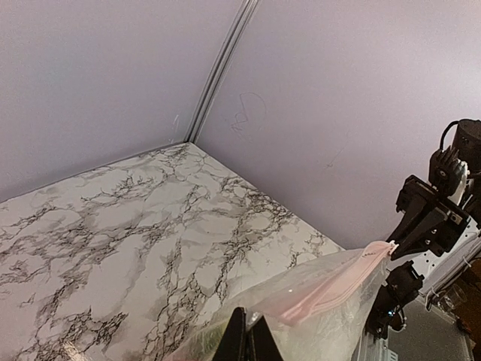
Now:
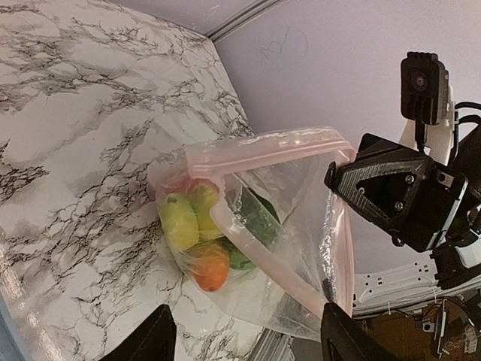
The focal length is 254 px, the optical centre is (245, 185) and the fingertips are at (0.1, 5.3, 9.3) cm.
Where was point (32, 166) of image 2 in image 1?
[115, 315]
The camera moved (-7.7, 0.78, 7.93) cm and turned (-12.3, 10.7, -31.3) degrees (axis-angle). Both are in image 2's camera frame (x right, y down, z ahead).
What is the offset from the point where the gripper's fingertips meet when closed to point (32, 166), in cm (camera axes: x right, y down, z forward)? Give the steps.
Same point in image 1: (115, 315)
Lens distortion: too large to triangulate
Depth ≈ 19.9 cm
Right of the camera ≈ -22.1 cm
Down from the camera ≈ -2.0 cm
Offset = (right, down, depth) - fingertips = (-22.1, -2.0, 19.9) - (0.1, 5.3, 9.3) = (-22.2, -7.3, 10.6) cm
Would closing now pinch that exact spot? no
